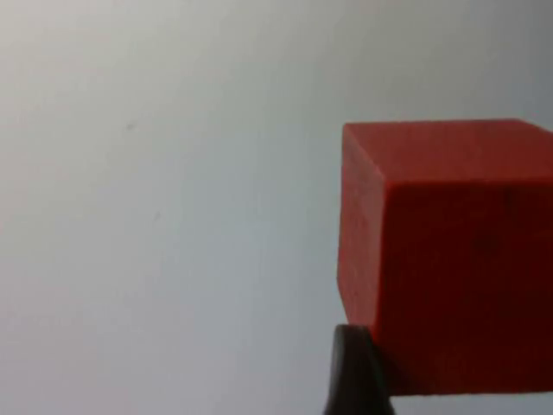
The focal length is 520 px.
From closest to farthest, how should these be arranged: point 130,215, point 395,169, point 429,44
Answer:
point 395,169 → point 429,44 → point 130,215

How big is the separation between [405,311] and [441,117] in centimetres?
16.3

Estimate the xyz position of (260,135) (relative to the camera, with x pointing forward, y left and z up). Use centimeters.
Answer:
(26.7, 0.8, 4.4)

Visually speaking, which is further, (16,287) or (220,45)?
(16,287)

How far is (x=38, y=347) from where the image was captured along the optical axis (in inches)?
12.53

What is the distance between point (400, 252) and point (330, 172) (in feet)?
0.528

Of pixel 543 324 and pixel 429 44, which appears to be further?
pixel 429 44

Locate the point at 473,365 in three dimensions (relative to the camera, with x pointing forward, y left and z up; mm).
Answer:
(112, -42, -30)

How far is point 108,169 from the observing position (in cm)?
28.8

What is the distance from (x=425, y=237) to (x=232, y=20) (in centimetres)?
19.0

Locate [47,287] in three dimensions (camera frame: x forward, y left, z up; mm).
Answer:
(310, 133, -38)

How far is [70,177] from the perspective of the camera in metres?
0.293

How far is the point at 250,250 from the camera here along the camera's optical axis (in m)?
0.281

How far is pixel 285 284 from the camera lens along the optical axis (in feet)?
0.921

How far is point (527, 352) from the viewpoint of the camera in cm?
11.1

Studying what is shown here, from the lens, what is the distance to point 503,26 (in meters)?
0.233

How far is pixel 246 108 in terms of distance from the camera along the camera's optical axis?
0.870ft

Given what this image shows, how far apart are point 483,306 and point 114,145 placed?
226 mm

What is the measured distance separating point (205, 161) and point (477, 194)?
19.2 cm

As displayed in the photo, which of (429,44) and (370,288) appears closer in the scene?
(370,288)

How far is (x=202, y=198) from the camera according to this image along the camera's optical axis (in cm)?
28.0

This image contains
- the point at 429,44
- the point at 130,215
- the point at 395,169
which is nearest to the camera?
the point at 395,169

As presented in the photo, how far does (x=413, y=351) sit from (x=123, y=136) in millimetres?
216
